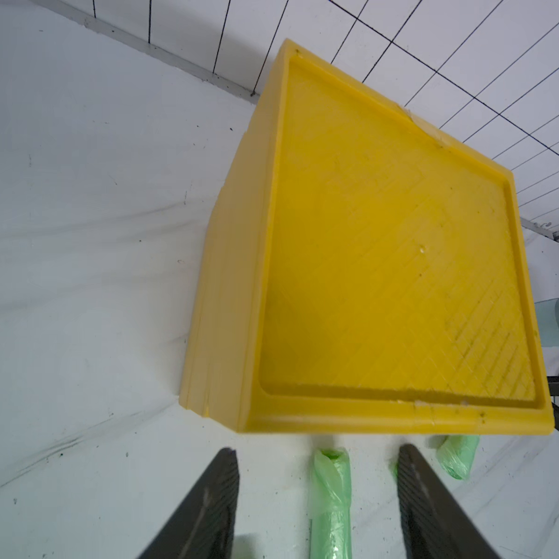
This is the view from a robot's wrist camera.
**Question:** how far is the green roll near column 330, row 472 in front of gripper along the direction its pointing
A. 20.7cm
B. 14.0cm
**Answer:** B.

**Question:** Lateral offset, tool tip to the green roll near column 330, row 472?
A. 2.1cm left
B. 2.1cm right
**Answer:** B.

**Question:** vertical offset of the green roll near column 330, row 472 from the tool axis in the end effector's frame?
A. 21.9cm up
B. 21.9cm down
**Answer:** B.

